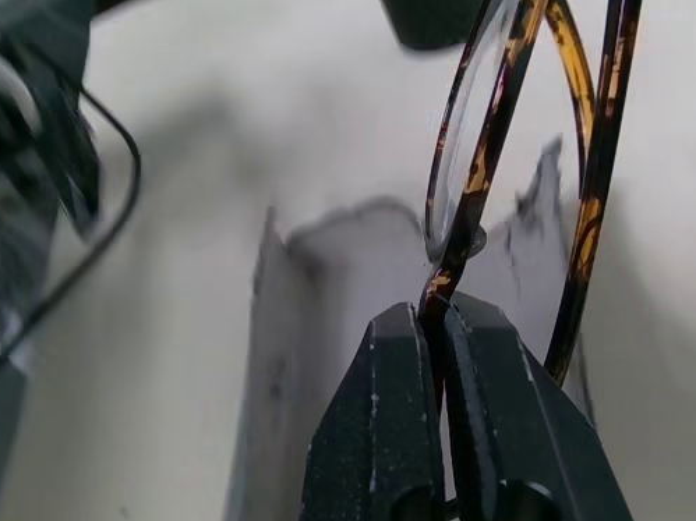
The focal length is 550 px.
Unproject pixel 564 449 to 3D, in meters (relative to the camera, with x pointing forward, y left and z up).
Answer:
(0.059, -0.024, -0.021)

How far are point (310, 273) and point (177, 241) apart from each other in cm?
9.4

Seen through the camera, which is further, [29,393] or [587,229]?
[29,393]

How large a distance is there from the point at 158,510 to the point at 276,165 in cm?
18.4

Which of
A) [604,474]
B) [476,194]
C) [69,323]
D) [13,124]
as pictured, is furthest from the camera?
[69,323]

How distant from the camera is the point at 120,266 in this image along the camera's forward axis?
307 mm

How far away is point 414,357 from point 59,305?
289 mm

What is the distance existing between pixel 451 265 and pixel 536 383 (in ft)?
0.082

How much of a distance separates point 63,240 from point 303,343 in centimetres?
20.8

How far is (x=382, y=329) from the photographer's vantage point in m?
0.081

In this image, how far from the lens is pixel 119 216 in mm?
339

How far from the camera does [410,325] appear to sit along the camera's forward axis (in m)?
0.082

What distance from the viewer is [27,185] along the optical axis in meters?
0.250

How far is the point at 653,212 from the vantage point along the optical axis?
189 mm

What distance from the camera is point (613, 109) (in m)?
0.076

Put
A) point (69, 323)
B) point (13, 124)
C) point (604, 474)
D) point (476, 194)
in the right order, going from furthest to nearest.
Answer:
point (69, 323) > point (13, 124) > point (476, 194) > point (604, 474)

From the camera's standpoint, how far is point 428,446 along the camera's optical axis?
0.060 m

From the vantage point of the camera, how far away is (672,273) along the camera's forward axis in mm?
174

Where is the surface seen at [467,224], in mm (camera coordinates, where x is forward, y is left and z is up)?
(83, -18, 5)

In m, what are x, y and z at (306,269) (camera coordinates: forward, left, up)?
(0.243, 0.018, -0.004)

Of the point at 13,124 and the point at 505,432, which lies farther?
the point at 13,124

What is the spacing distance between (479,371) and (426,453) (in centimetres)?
1.4

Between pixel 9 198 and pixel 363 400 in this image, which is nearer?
pixel 363 400
